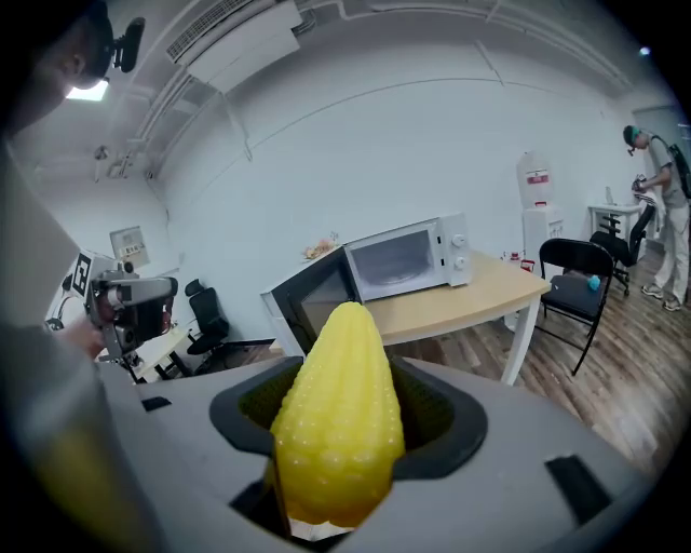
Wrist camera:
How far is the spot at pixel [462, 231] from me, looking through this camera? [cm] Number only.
43.5

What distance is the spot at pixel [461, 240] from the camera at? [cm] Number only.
44.0

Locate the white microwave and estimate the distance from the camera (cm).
[411, 257], 67.1 cm

